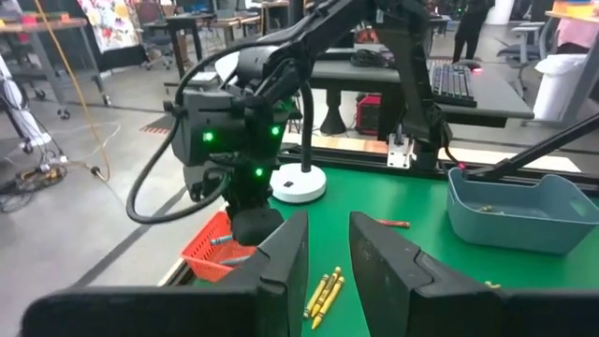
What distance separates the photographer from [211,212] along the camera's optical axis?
195.5 cm

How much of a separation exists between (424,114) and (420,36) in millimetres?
174

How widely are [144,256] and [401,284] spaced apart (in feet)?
6.111

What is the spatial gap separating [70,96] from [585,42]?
19.677 ft

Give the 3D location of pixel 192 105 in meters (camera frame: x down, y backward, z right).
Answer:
(-0.066, -0.303, -0.110)

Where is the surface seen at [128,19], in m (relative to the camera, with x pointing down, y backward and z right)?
(-2.428, -4.788, -2.770)

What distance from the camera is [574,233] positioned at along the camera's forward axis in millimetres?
450

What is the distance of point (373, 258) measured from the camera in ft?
0.250

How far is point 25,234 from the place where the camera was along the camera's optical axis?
1.843 metres

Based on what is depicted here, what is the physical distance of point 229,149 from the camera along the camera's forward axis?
13.29 inches

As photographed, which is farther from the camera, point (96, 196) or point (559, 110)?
point (559, 110)

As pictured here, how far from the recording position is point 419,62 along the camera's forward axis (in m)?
0.510

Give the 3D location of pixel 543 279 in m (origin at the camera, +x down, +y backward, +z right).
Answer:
(0.161, -0.446, 0.359)

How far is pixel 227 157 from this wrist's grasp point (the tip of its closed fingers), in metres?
0.265

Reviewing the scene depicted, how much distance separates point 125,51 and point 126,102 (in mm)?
1568

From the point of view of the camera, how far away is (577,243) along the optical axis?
0.461 meters

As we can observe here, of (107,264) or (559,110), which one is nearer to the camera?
(107,264)

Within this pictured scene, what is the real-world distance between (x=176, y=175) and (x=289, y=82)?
2.261 meters

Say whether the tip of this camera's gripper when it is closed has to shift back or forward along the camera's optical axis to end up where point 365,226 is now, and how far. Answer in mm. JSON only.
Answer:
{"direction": "back", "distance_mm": 19}

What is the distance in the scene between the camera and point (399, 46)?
0.488 metres

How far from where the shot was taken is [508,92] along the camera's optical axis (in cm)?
103.3

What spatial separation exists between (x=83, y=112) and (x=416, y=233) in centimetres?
430.4

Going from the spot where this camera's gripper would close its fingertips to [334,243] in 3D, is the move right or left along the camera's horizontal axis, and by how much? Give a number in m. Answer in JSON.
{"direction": "right", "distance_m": 0.046}

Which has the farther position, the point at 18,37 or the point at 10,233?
the point at 18,37

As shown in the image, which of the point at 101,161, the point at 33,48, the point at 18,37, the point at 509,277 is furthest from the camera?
the point at 18,37

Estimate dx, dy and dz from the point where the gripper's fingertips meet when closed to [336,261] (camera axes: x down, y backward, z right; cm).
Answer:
(12.7, -38.0, 4.5)

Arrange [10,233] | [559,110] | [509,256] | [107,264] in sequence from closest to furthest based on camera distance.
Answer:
1. [509,256]
2. [107,264]
3. [10,233]
4. [559,110]
